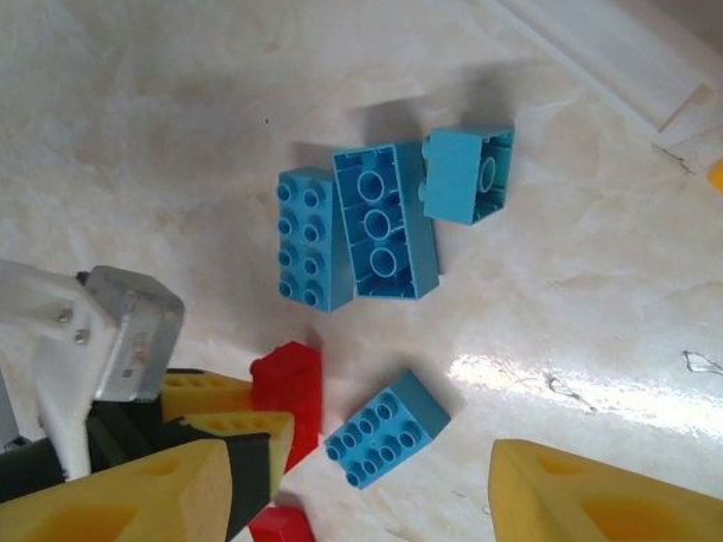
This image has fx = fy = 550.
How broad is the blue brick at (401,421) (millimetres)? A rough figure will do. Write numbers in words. Thirty-one millimetres
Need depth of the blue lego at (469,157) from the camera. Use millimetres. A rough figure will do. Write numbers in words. One hundred eighty-four millimetres
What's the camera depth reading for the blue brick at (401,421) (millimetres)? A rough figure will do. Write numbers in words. Two hundred fifty-three millimetres
